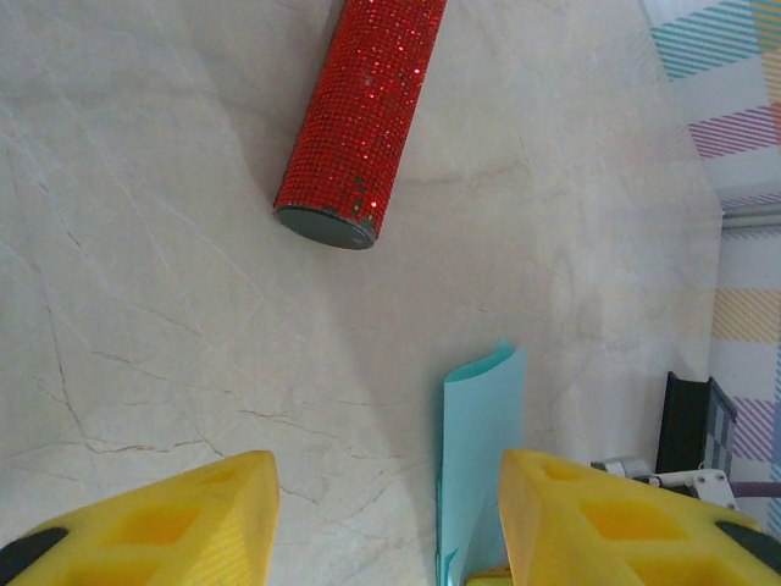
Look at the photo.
(1) how far the tube from gripper fingers
A. 12.5 centimeters
B. 17.7 centimeters
C. 8.8 centimeters
Solution: A.
(2) Sideways adjustment for the paper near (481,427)?
A. 5.7 centimeters left
B. 5.7 centimeters right
Solution: B.
(3) Along the gripper's pointing direction, how far is the fingertip plane from the paper?
A. 15.2 centimeters
B. 32.0 centimeters
Solution: A.
